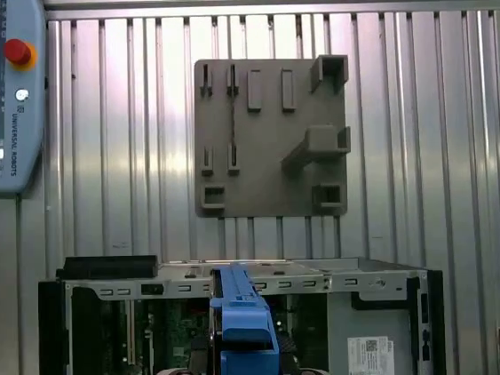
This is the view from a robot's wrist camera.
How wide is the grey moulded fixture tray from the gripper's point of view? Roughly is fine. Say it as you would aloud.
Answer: Eight inches.
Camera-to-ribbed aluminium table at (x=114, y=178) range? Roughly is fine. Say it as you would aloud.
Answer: Nineteen inches.
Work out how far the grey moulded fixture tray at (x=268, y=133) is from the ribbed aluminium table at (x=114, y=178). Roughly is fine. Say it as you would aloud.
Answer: Nine inches.
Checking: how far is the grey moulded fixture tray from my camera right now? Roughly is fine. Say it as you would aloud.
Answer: Nineteen inches.
